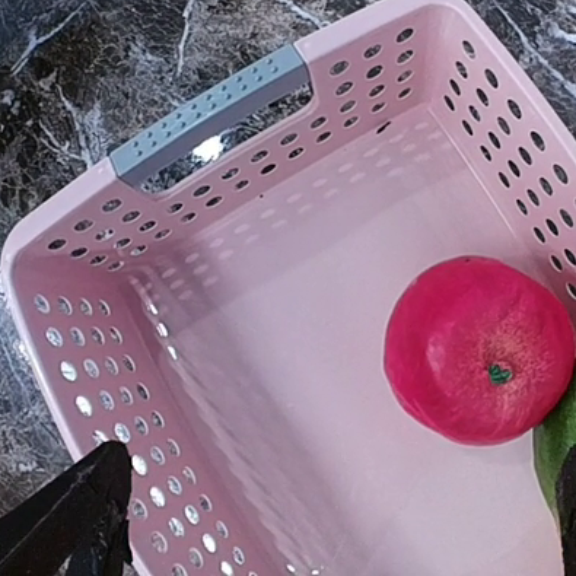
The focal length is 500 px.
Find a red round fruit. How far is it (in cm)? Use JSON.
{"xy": [479, 357], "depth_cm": 15.9}
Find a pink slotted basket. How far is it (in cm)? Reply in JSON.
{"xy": [203, 320], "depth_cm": 23.5}
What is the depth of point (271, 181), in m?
0.238
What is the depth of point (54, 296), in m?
0.182
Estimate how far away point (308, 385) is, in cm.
22.6
